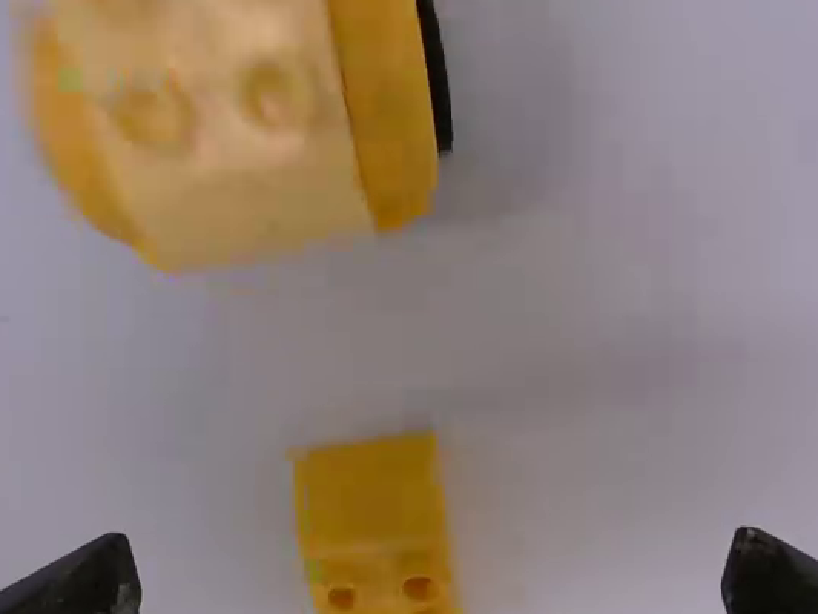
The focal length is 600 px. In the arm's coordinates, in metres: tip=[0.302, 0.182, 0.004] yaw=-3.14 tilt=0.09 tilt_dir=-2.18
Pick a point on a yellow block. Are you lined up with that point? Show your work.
Yellow block: at (381, 553)
Spot straight below the gripper: (422, 429)
Offset right in the picture ≈ -0.009 m
Offset up in the picture ≈ -0.015 m
Picture right, in the arm's axes = (cos(yaw), sin(yaw)) = (cos(-3.14), sin(-3.14)) = (-1.000, -0.002)
Picture up, in the arm's axes = (-sin(yaw), cos(yaw)) = (0.002, -1.000)
Move = offset right × picture right + offset up × picture up = -0.009 × (-1.000, -0.002) + (-0.015) × (0.002, -1.000) = (0.009, 0.015) m
New position = tip + move = (0.302, 0.182) + (0.009, 0.015) = (0.311, 0.197) m
Distance to move = √(0.009² + 0.015²) = 0.017 m
Lined up (within 0.02 m)? 0.017 < 0.02, so yes
